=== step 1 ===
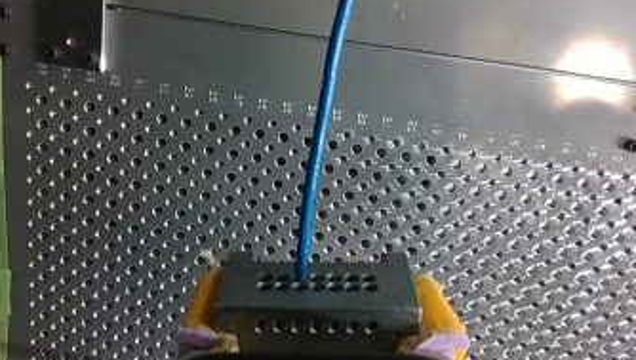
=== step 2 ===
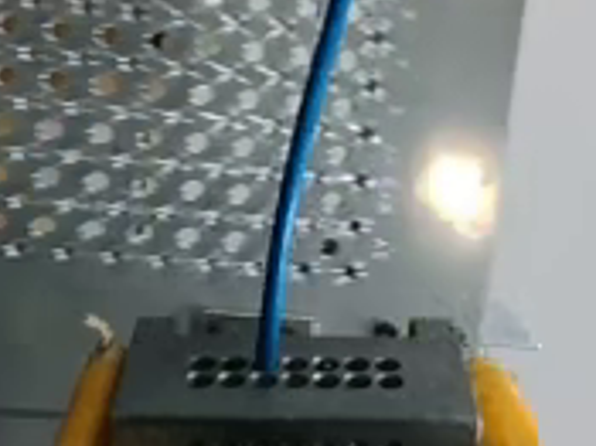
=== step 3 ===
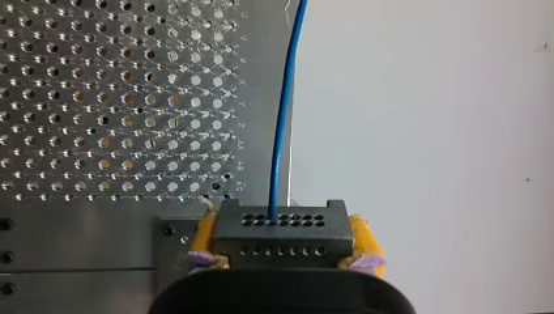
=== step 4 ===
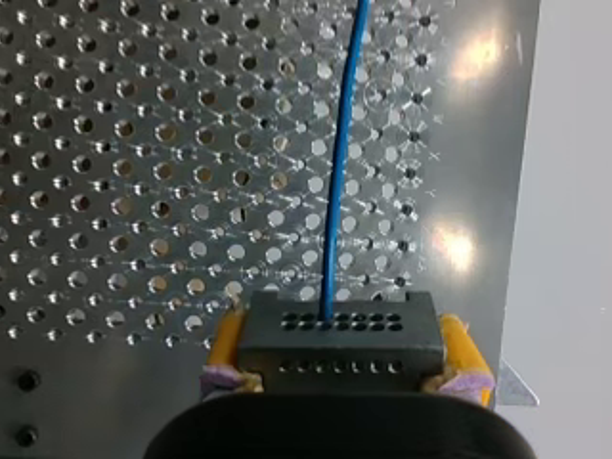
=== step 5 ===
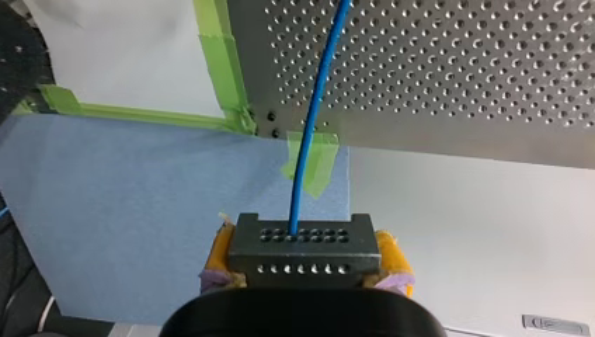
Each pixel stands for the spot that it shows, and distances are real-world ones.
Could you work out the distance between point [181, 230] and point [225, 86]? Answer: 0.351 metres.
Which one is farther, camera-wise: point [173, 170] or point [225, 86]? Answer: Point [173, 170].
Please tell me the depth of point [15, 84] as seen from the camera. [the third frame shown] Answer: 0.338 metres.
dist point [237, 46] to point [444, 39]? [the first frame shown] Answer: 0.157 metres.
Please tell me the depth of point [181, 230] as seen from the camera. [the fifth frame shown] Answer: 0.786 metres.
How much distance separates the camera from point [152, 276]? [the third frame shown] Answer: 0.378 metres.
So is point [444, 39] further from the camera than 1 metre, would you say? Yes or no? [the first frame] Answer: No.
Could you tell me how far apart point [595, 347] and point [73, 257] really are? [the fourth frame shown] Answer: 0.308 metres.
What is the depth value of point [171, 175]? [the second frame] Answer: 0.423 metres.
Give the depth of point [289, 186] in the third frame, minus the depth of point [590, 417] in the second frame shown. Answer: -0.102 metres.
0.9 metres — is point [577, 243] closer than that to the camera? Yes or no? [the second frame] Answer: Yes.
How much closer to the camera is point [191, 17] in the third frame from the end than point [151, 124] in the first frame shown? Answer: 0.117 metres.
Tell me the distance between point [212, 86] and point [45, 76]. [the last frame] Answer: 0.257 metres.
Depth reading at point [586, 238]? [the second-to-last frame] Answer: 0.340 metres.
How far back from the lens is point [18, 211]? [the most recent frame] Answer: 0.815 metres.
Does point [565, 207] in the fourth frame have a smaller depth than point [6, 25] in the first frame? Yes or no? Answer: Yes.
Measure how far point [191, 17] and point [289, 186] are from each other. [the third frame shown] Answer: 0.180 metres.
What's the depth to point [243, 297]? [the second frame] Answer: 0.434 metres.
